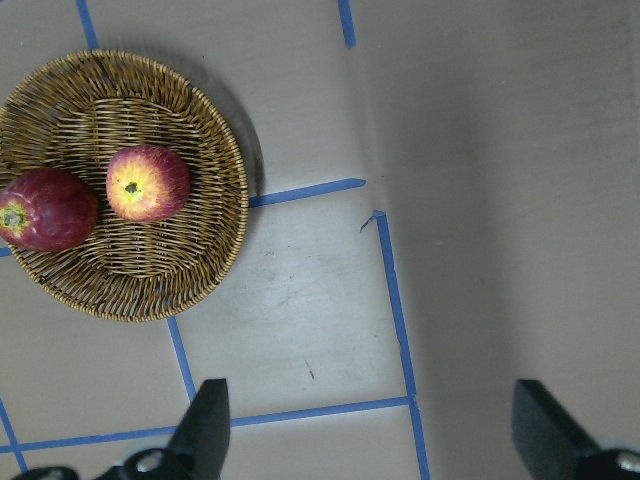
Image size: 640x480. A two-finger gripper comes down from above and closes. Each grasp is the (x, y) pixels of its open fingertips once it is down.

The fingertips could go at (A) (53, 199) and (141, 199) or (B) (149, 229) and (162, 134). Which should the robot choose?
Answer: B

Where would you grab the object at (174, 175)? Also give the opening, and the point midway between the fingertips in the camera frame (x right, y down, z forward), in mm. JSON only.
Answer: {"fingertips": [[144, 226], [150, 132]], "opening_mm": 85, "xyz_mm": [-162, -52, 415]}

